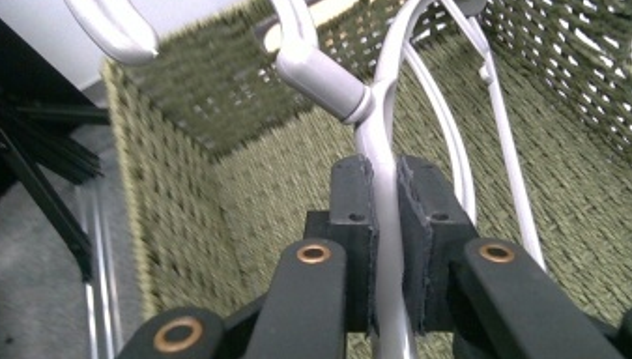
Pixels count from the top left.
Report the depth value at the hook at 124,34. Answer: approx. 10.5 centimeters
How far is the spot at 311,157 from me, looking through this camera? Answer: approx. 30.9 centimeters
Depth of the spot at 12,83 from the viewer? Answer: approx. 101.5 centimeters
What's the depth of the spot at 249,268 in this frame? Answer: approx. 28.1 centimeters
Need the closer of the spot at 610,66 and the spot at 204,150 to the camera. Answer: the spot at 610,66
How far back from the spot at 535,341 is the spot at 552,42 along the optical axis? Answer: approx. 18.9 centimeters
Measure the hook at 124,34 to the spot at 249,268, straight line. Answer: approx. 20.2 centimeters
